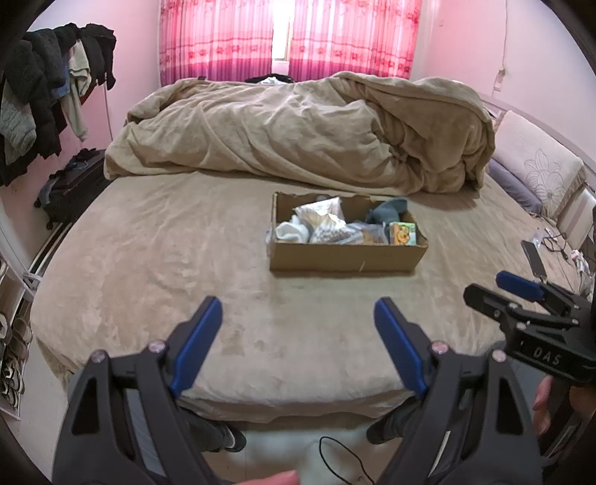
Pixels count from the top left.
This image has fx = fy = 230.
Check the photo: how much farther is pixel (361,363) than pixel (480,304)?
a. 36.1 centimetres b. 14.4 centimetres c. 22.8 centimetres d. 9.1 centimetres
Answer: b
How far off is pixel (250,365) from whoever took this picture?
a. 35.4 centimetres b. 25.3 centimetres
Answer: b
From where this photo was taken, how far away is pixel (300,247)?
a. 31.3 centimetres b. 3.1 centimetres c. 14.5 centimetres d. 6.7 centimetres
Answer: a
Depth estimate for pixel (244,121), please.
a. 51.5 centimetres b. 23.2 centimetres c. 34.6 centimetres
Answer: a
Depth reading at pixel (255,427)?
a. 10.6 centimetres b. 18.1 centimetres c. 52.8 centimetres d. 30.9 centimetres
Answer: c
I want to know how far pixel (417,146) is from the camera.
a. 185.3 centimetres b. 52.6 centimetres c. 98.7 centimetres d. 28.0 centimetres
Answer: b
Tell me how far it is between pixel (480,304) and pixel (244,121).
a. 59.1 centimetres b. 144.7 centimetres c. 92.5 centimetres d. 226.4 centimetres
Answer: a
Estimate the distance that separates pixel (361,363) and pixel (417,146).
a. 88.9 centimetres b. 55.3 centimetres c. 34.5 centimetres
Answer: b
